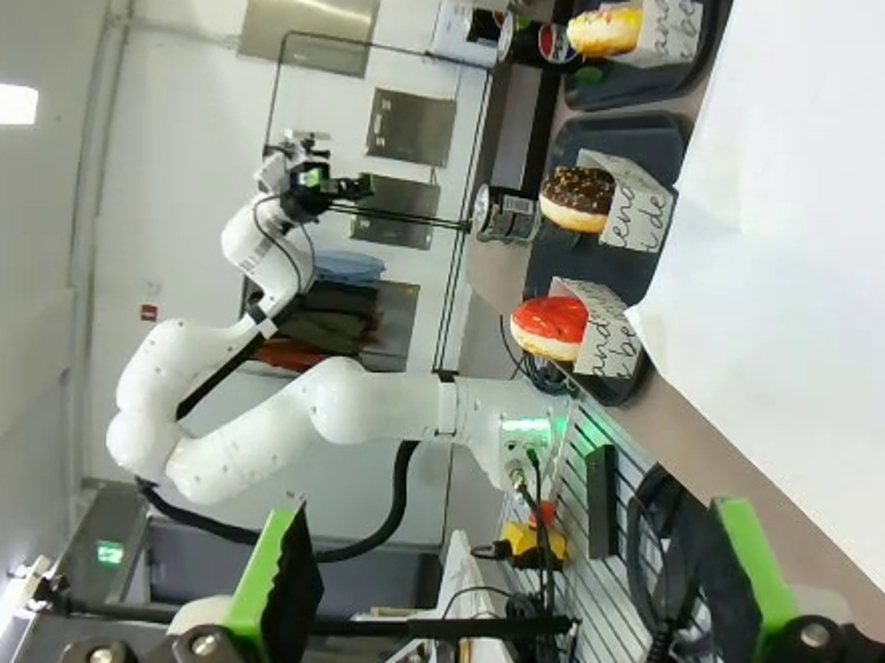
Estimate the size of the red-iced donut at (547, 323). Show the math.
Physical size ≈ 5.4 cm
Opposite edges: (540, 356), (554, 297)
Size in the image = √((554 − 540)² + (356 − 297)²) = 61 px
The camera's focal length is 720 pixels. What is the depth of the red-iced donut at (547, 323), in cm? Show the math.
Distance = focal length × physical size / size in the image = 720 × 5.4 / 61 = 63.7 cm
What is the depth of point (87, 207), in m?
3.625
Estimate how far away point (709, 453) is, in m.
0.494
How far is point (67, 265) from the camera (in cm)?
353.6
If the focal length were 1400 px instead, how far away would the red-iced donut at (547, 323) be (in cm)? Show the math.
Distance = focal length × physical size / size in the image = 1400 × 5.4 / 61 = 123.9 cm
